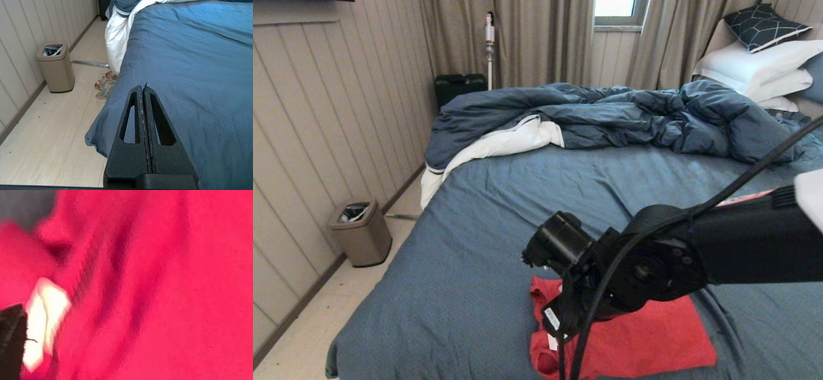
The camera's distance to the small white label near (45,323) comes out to 6.0 in.
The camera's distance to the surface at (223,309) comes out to 6.5 in.
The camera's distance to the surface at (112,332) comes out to 6.3 in.
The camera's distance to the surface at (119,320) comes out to 6.3 in.
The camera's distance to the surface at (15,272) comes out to 5.8 in.
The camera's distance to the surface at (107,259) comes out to 6.1 in.
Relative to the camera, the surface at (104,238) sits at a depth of 6.0 in.
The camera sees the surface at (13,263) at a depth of 5.9 in.
